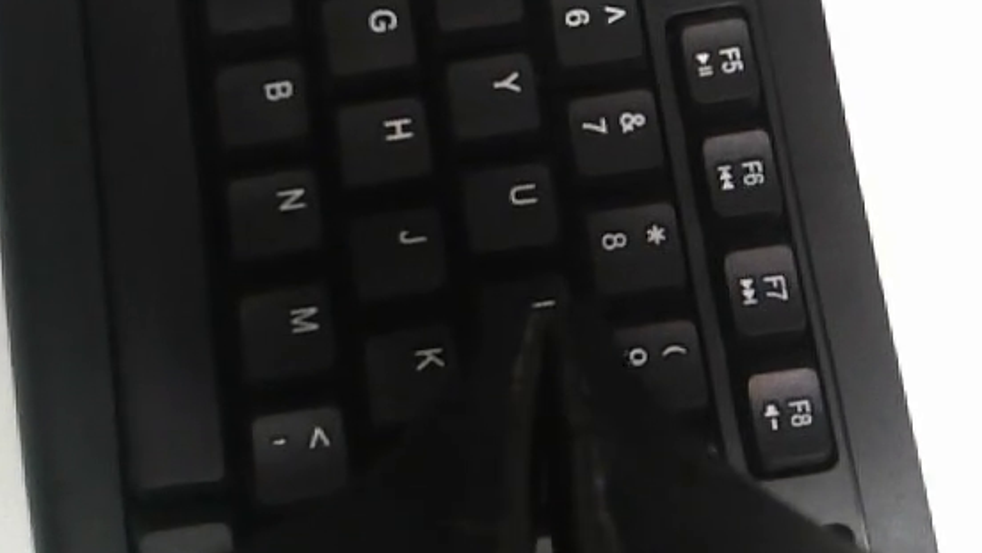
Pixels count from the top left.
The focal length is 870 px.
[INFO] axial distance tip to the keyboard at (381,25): 1.9 inches
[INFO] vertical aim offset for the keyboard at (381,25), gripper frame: up by 1.7 inches
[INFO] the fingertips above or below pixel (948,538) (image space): above
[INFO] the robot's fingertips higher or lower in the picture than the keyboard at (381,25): lower
